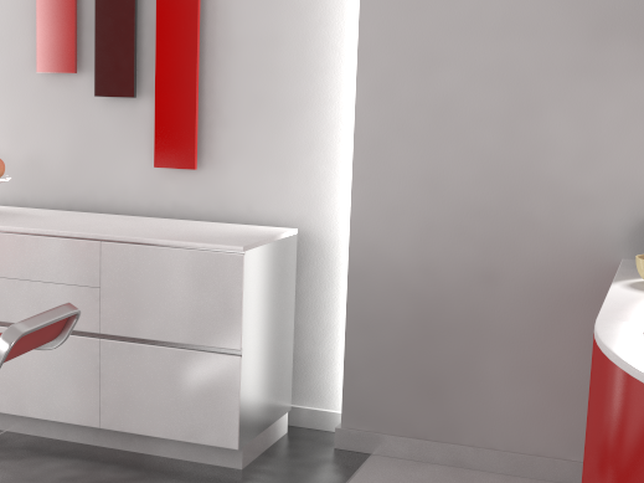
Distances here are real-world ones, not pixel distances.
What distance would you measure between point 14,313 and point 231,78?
4.43ft

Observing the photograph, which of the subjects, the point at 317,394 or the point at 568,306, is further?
the point at 317,394

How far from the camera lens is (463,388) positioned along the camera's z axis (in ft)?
14.3

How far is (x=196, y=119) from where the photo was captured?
474cm

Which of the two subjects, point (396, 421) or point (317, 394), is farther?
point (317, 394)

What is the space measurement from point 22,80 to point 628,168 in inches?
107

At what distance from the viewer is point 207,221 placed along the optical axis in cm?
484

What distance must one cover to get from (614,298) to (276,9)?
2.05 m

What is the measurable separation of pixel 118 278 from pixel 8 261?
51 cm

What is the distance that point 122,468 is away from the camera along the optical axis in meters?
4.17

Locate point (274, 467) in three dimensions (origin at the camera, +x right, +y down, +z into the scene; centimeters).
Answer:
(-18, 88, 427)

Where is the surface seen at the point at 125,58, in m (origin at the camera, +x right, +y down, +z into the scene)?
(-0.86, -0.80, 4.80)

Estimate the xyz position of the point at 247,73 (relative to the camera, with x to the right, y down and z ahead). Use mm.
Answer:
(-319, -713, 4702)

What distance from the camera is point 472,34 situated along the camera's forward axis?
4186 millimetres

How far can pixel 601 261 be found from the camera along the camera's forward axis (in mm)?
4140

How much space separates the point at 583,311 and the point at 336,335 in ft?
3.50

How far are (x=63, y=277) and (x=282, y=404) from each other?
106cm

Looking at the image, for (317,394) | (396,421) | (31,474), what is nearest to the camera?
(31,474)

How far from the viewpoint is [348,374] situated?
450 cm

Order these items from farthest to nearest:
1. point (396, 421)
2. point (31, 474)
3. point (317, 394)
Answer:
point (317, 394), point (396, 421), point (31, 474)

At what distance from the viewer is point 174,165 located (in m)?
4.79

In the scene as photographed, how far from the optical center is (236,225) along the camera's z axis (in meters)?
4.67

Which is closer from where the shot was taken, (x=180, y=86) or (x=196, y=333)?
(x=196, y=333)
